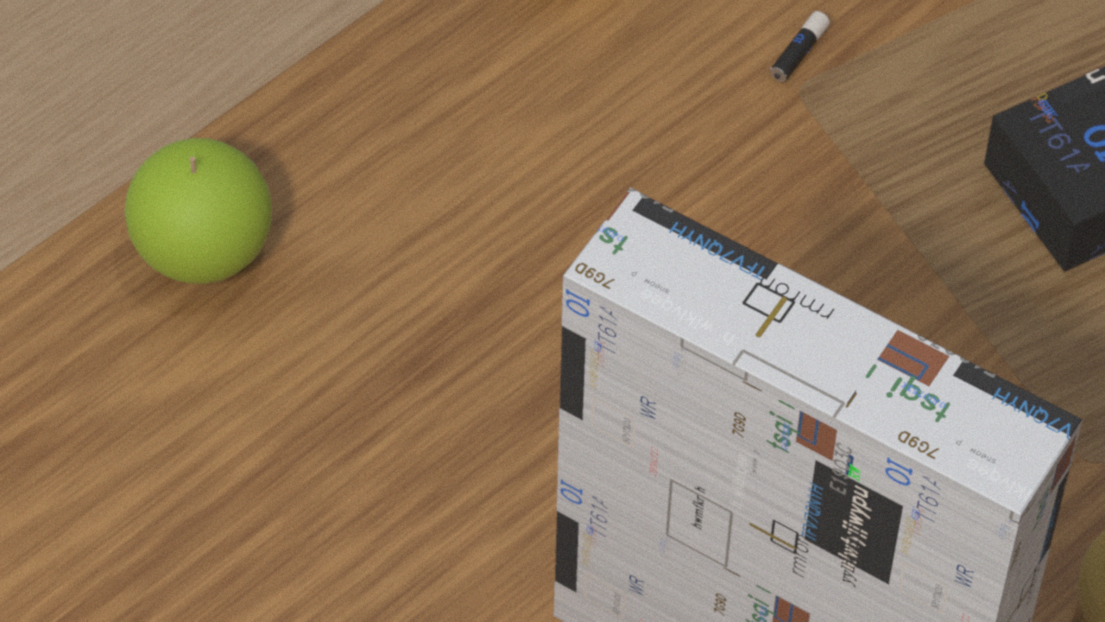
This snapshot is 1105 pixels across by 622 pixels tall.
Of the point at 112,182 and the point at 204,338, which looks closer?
the point at 204,338

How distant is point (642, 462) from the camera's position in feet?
5.005

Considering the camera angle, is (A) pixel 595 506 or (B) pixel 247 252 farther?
(B) pixel 247 252

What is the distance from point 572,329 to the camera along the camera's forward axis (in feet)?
4.843

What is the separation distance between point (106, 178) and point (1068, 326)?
3.362ft

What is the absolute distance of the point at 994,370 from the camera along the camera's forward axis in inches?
69.31

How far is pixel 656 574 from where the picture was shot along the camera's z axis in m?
1.593

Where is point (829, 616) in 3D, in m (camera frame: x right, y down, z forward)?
(0.117, 0.129, 1.533)

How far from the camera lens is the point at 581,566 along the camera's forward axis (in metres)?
1.628

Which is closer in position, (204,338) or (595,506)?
(595,506)

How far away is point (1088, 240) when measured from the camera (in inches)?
69.98

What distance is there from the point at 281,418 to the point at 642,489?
10.24 inches

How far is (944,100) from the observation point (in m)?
1.851

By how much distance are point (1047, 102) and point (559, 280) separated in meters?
0.258

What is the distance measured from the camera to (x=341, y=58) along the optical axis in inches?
73.28

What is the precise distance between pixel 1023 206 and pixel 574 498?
0.342 meters

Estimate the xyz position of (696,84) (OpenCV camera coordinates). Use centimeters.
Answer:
(7.3, -11.6, 185.5)
